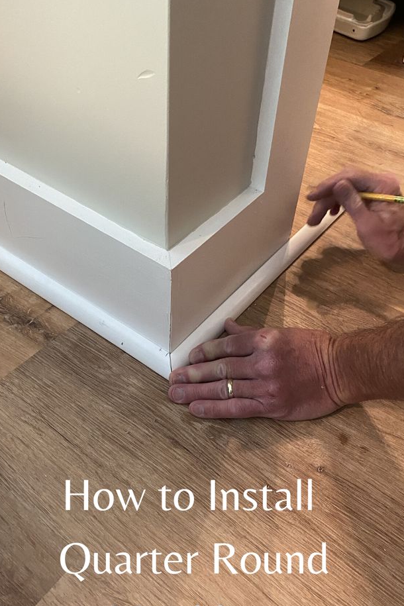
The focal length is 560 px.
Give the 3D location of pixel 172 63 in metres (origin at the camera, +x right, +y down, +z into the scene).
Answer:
(-0.03, -0.21, 0.49)

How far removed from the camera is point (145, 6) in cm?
47

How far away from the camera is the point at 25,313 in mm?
807

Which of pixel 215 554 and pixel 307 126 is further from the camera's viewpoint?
pixel 307 126

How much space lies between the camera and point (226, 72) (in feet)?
1.88

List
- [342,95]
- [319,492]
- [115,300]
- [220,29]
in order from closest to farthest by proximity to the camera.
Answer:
1. [220,29]
2. [319,492]
3. [115,300]
4. [342,95]

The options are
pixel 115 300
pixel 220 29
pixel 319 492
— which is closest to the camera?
pixel 220 29

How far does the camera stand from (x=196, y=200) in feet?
2.12

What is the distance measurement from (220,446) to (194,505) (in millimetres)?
81

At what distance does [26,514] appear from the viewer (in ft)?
1.96

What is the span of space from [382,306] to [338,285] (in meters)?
0.07

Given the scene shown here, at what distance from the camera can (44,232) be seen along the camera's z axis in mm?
757

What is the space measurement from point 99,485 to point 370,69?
48.5 inches

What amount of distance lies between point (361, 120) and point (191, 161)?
2.51 feet

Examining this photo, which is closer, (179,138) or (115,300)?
(179,138)

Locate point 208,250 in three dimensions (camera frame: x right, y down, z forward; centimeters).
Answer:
(1, -6, 68)

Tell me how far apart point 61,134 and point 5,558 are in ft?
1.53

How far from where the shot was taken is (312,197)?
833mm

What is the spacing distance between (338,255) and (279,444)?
1.26 ft

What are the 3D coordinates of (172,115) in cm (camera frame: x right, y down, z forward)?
(-3, -18, 52)

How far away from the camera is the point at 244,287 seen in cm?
82

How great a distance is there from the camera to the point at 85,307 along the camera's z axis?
784mm
